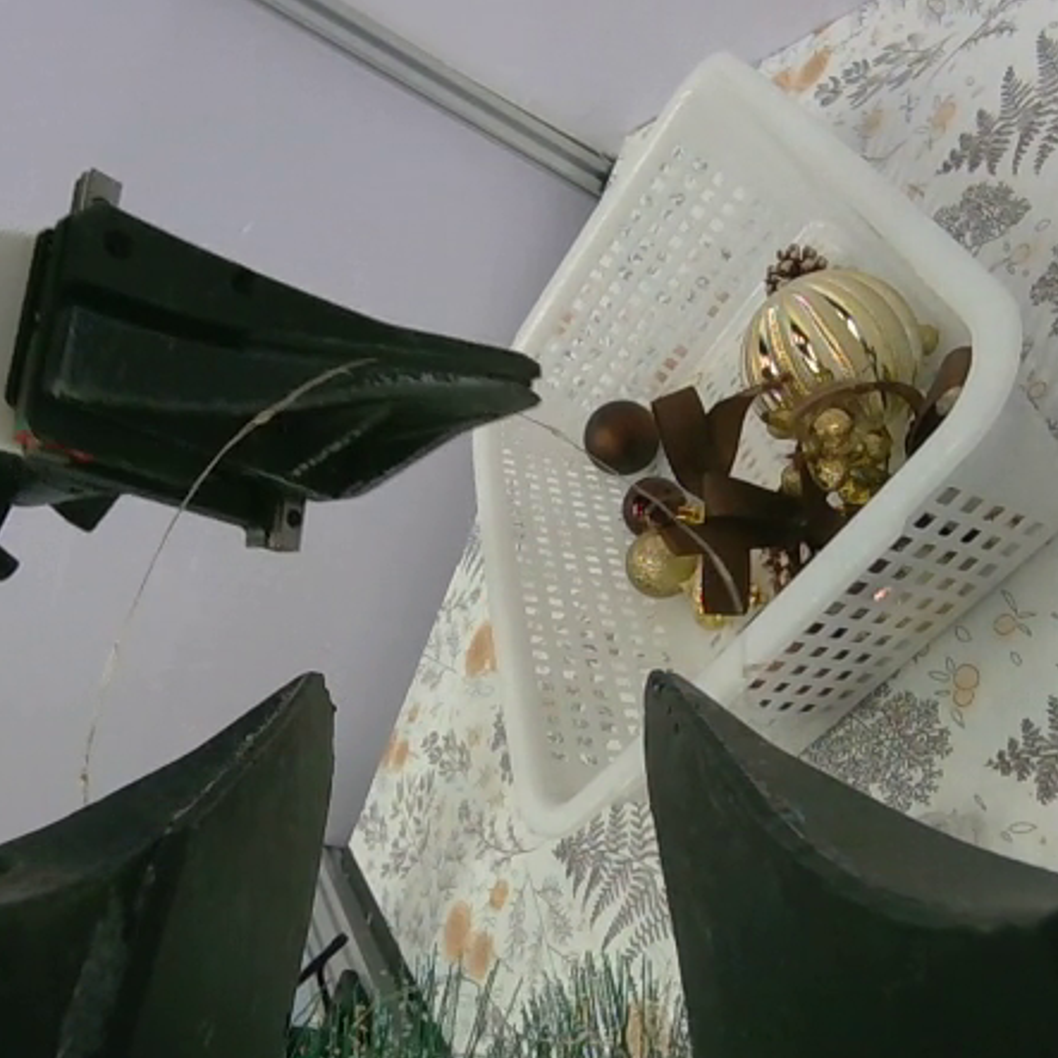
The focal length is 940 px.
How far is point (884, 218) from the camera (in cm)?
31.8
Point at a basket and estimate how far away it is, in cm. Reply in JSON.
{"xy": [736, 175], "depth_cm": 52.1}
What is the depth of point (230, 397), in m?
0.242
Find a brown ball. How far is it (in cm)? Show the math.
Position in the image: (619, 431)
Edges: (620, 402), (620, 474)
Size in the image = 474 - 402 = 72 px
Physical size ≈ 4.4 cm
Depth = focal length · physical size / size in the image = 940 · 4.4 / 72 = 57.4 cm
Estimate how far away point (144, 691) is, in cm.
87.0
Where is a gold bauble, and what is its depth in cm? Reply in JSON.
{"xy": [657, 574], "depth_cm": 50.1}
